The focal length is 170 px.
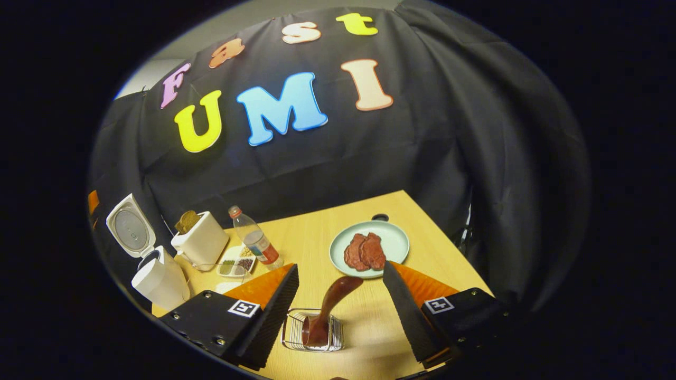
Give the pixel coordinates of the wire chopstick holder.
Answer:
[337, 336]

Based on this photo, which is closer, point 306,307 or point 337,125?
point 306,307

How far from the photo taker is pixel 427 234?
0.41 m

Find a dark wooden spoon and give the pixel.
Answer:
(327, 304)

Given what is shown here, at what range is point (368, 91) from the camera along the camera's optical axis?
567 mm

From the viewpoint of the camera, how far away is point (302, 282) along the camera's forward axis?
35.8 centimetres

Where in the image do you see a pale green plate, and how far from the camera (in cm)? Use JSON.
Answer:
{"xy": [395, 239], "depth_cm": 40.9}

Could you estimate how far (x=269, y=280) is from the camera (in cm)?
10.4

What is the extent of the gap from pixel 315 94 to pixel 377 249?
653mm

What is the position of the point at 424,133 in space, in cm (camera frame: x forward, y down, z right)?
(61.4, -28.5, 35.9)

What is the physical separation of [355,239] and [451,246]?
25.9 centimetres

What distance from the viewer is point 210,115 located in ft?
1.72

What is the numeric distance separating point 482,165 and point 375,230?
0.49 m

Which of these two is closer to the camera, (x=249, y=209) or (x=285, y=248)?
(x=285, y=248)

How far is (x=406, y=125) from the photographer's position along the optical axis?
62.0cm

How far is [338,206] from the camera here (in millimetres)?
668

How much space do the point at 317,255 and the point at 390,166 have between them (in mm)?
493

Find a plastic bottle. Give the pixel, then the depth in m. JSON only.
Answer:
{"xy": [256, 243], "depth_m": 0.367}

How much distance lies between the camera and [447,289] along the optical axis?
79 millimetres

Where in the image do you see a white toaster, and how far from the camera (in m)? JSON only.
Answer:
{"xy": [200, 241], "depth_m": 0.411}

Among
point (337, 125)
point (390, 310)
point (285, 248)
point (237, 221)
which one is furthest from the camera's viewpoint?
point (337, 125)

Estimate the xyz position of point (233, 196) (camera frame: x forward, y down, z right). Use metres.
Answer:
(0.681, 0.015, -0.495)
